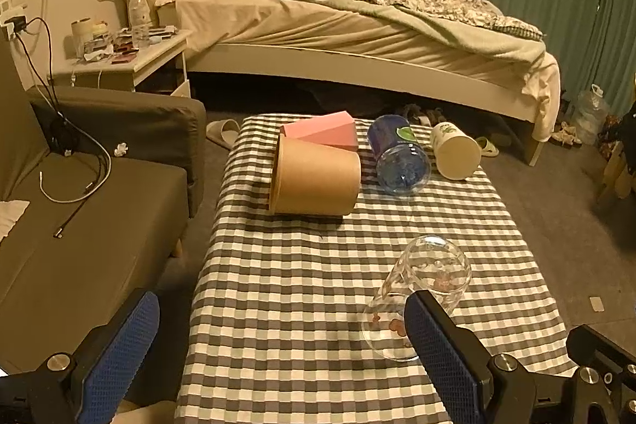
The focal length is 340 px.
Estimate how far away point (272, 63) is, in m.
1.375
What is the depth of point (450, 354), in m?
0.075
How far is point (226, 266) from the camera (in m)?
0.323
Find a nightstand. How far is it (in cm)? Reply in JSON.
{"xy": [143, 74], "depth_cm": 98.7}
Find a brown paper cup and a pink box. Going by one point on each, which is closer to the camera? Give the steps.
Brown paper cup: at (316, 180), depth ~ 33.6 cm
Pink box: at (334, 131), depth ~ 43.4 cm
Compare the depths: 33.6 < 43.4
Answer: brown paper cup
